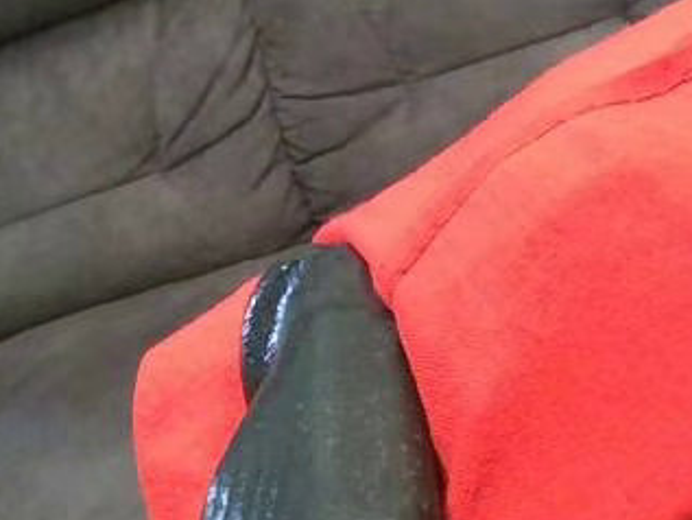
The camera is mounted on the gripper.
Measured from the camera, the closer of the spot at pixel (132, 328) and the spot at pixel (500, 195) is the spot at pixel (500, 195).
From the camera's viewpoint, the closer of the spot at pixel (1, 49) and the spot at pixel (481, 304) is the spot at pixel (481, 304).
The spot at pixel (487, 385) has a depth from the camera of 6.0 cm.
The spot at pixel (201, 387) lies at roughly 10.9 cm from the camera.
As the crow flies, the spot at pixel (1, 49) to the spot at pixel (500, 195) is 99.8 cm.
